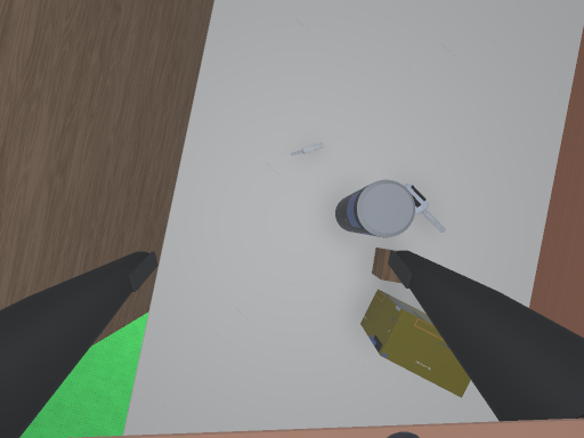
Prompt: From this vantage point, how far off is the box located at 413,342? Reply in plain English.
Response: Maybe 0.260 metres.

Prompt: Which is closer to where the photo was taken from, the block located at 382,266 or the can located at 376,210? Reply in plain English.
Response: It looks like the can is nearer.

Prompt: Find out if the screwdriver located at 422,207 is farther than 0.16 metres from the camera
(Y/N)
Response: Y

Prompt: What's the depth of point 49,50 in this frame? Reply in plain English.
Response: That's 0.372 metres.

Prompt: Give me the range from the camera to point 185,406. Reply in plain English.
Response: About 0.349 metres from the camera.

